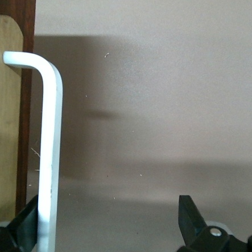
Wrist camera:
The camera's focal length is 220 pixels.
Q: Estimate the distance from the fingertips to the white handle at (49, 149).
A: 7.1cm, roughly.
